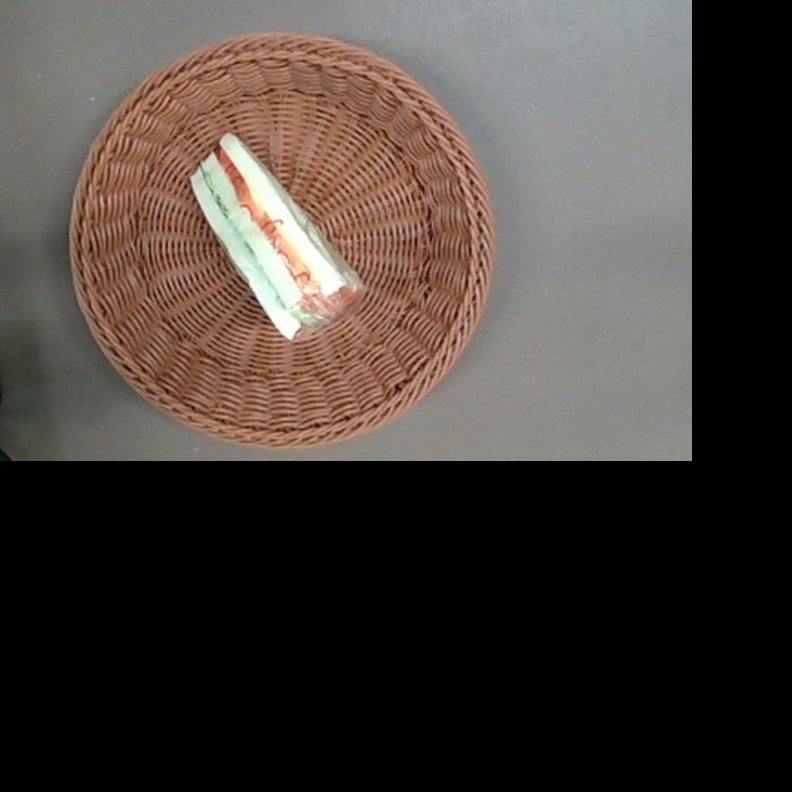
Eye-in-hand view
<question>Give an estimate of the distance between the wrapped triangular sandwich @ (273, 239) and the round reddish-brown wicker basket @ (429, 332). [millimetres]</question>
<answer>140 mm</answer>
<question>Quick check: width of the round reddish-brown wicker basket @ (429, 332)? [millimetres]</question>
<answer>292 mm</answer>
